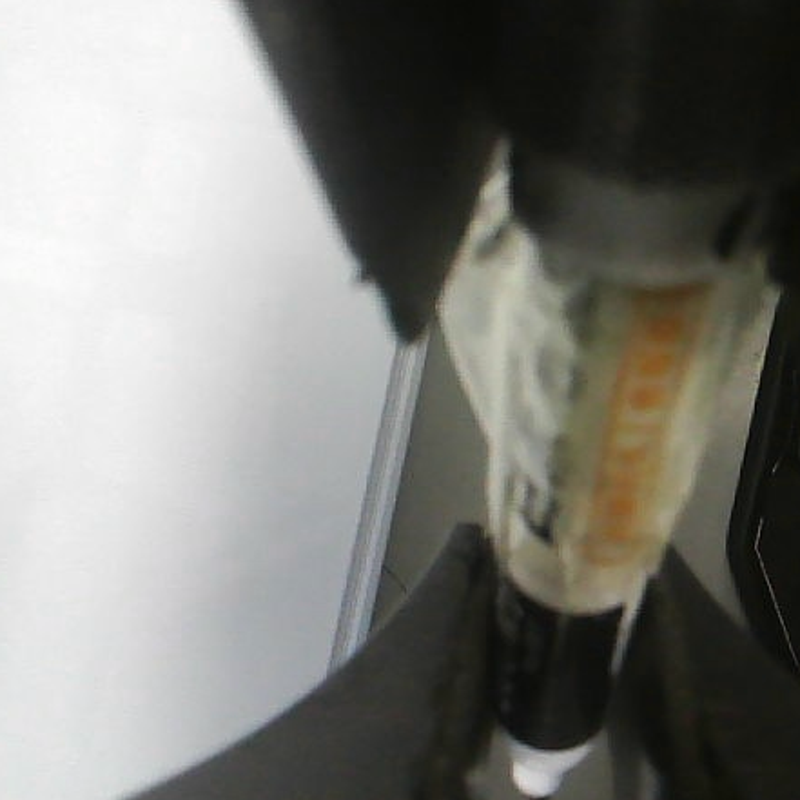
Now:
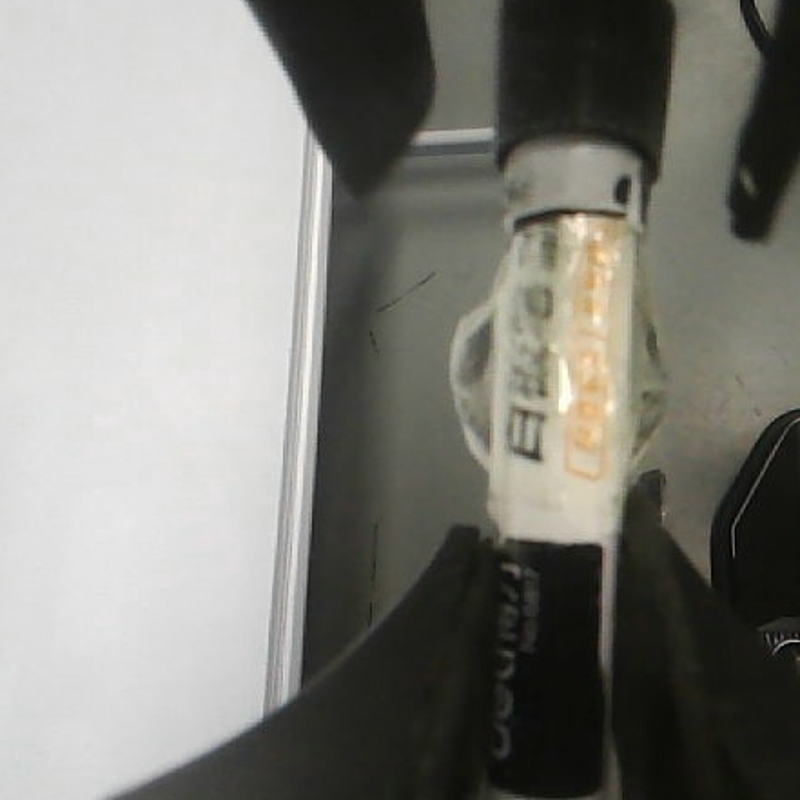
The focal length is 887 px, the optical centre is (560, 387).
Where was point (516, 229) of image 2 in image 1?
moved
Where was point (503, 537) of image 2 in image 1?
moved
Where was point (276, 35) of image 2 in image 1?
moved
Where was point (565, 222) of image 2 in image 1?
moved
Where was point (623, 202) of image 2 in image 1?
moved
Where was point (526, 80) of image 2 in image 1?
moved
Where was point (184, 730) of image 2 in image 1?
[335, 267]
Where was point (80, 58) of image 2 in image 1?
out of view
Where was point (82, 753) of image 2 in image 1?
[245, 249]
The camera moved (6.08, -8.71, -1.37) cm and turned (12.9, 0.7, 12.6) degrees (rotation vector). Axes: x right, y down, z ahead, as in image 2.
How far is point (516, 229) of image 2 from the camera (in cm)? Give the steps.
In image 1: it moved, so can't triangulate
Depth ~ 11.3 cm
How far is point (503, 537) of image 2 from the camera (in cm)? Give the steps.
In image 1: it moved, so can't triangulate
Depth ~ 10.9 cm
